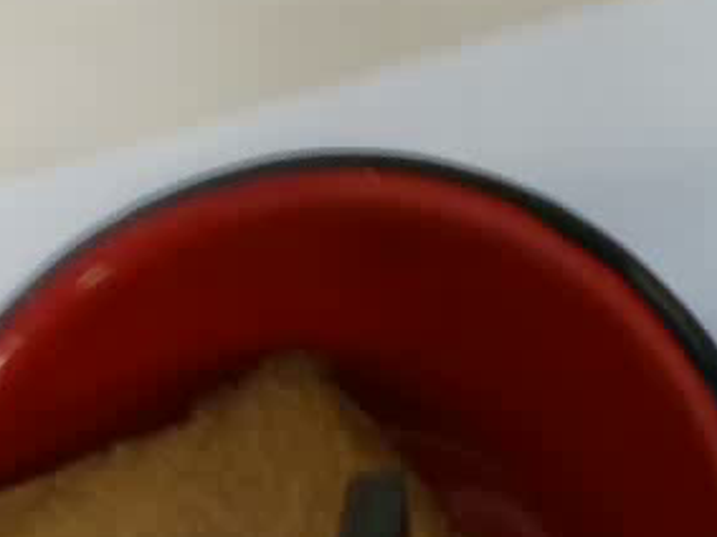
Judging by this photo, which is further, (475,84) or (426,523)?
(475,84)

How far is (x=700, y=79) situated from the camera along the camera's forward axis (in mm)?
304

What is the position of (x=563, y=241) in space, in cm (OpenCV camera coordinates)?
(3.2, -0.4, 24.1)

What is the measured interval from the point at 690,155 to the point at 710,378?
0.276 feet

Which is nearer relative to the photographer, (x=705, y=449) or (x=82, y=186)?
(x=705, y=449)

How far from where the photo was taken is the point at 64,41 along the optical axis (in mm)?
362

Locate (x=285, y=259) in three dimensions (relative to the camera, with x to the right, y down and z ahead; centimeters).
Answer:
(-1.3, -0.2, 26.7)

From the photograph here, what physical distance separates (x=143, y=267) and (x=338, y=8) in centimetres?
9.9

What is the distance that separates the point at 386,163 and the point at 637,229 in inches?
2.61

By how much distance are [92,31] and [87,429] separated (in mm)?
117

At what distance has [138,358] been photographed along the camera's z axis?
0.910 ft

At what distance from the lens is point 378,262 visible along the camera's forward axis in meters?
0.263

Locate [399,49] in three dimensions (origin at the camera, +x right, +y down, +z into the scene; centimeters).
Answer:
(0.9, -4.8, 33.1)

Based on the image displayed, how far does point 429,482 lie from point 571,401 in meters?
0.044

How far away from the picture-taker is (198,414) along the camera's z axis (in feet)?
0.908

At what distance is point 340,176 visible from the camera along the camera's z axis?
254 mm

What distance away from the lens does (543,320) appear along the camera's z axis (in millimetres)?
250

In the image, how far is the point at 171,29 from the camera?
1.158 feet

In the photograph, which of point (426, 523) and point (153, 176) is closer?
point (426, 523)

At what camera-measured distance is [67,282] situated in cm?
26.6

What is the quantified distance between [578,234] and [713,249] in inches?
2.33
